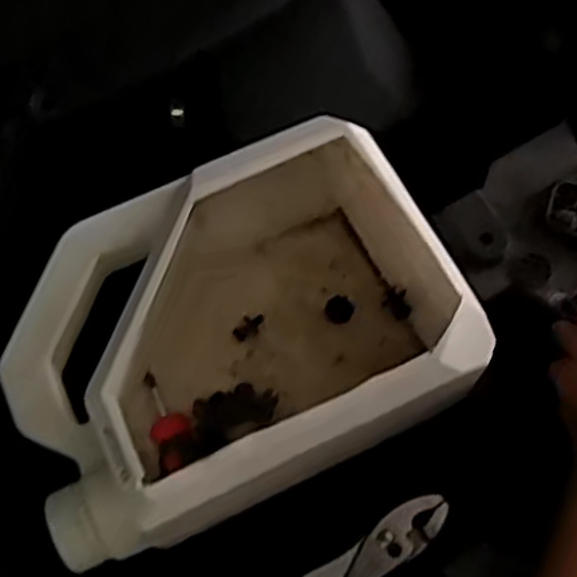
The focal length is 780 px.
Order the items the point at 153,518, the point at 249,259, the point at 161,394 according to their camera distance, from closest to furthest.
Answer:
1. the point at 153,518
2. the point at 161,394
3. the point at 249,259

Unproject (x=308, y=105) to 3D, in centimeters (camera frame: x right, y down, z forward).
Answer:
(1.8, -16.9, 71.4)

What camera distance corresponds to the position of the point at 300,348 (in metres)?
0.543

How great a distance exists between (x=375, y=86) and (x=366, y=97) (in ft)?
0.041

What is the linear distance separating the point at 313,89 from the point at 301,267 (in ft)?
0.686

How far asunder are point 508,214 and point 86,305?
318 mm

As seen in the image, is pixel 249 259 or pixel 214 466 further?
pixel 249 259

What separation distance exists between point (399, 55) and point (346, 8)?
6.5 centimetres

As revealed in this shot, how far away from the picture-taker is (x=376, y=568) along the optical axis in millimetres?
494

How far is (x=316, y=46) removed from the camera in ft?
2.272

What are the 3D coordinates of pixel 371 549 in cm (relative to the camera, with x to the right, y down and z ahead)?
(5.2, 16.6, 49.7)

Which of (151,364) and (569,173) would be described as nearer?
(151,364)

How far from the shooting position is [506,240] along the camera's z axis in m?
0.591

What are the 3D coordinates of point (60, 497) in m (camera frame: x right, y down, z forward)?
(-0.129, 0.118, 0.439)

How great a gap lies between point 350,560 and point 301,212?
25.1 cm

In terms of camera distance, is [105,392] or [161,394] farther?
[161,394]

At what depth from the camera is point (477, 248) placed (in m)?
0.578

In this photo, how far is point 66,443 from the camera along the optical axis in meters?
0.467

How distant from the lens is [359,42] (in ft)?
2.309

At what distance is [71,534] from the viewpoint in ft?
1.417

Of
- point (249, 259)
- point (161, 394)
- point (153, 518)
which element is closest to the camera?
point (153, 518)

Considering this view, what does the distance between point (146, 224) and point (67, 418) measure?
0.451 ft

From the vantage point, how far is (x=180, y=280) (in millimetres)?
565
